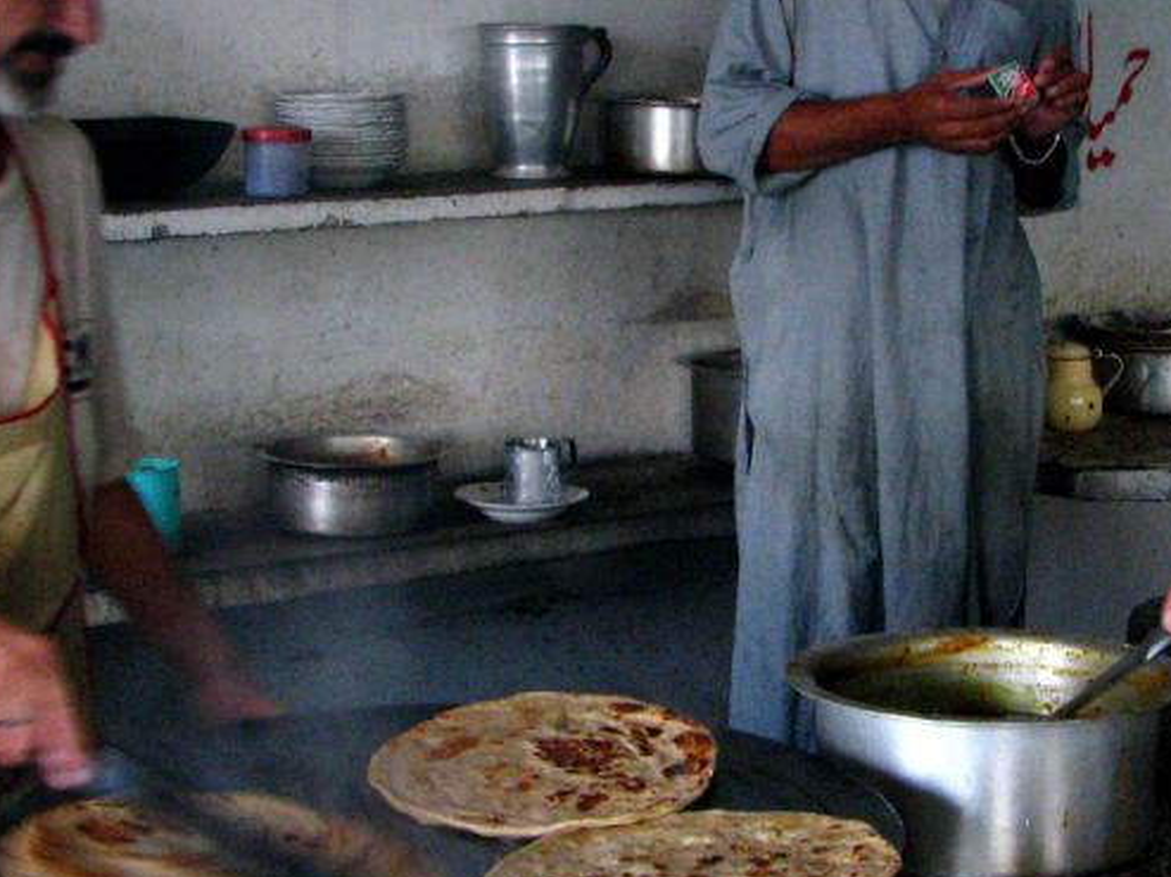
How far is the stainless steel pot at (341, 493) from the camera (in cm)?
419.1
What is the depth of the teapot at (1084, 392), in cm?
489.8
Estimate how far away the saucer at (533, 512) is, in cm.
438.3
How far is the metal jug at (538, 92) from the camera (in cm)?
448.4
